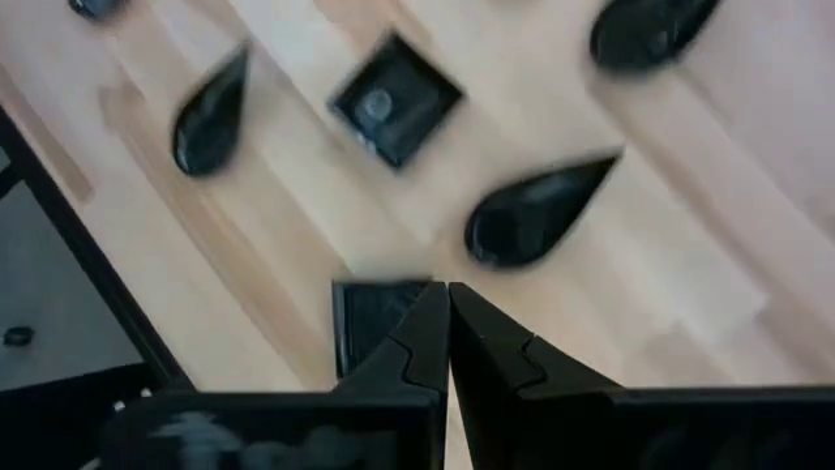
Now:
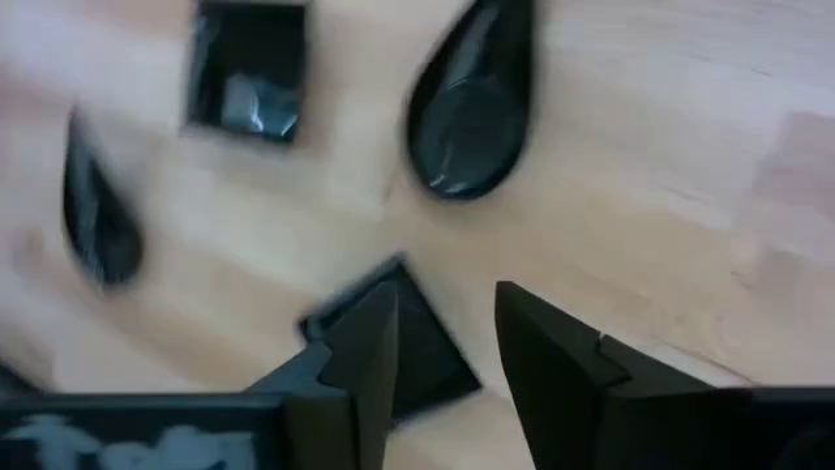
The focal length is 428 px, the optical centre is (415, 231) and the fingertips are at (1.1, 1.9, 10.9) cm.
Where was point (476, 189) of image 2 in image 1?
[498, 268]
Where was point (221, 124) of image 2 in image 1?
[353, 119]
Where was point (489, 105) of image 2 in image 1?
[534, 226]
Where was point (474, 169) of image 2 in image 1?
[502, 255]
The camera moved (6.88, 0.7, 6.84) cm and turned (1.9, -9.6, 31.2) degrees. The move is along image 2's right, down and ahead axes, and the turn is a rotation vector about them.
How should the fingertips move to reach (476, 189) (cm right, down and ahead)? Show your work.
In image 1: (498, 268)
Lens distortion: small
With the camera's turn undone = (498, 268) rotated by (-1.9, 9.6, -31.2) degrees = (584, 213)
Shift in x = 584 - 476 = 108 px
Pixels from centre = 584 - 415 = 169 px
Depth = (focal length * move right - pixels from centre * move ahead) / shift = (428 * 6.88 - 169 * 6.84) / 108 = (2944.64 - 1155.96) / 108 = 1788.68 / 108 = 16.6 cm
Right of the camera = (x - centre x) * depth / focal length = (476 - 415) * 16.6 / 428 = 2.4 cm
Down from the camera = (y - centre y) * depth / focal length = (189 - 231) * 16.6 / 428 = -1.6 cm
From the fingertips = (right, down, depth) - fingertips = (2.4, -1.6, 16.6) - (1.1, 1.9, 10.9) = (1.3, -3.5, 5.7) cm
Between the fingers? no
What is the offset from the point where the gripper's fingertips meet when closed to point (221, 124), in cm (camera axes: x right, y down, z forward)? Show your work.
In image 1: (353, 119)
Lens distortion: small
With the camera's turn undone = (353, 119) rotated by (-1.9, 9.6, -31.2) degrees = (378, 164)
Shift in x = 378 - 221 = 157 px
Pixels from centre = 378 - 415 = -37 px
Depth = (focal length * move right - pixels from centre * move ahead) / shift = (428 * 6.88 - (-37) * 6.84) / 157 = (2944.64 - (-253.08)) / 157 = 3197.72 / 157 = 20.4 cm
Right of the camera = (x - centre x) * depth / focal length = (221 - 415) * 20.4 / 428 = -9.2 cm
Down from the camera = (y - centre y) * depth / focal length = (124 - 231) * 20.4 / 428 = -5.1 cm
From the fingertips = (right, down, depth) - fingertips = (-9.2, -5.1, 20.4) - (1.1, 1.9, 10.9) = (-10.3, -7.0, 9.5) cm
Between the fingers? no
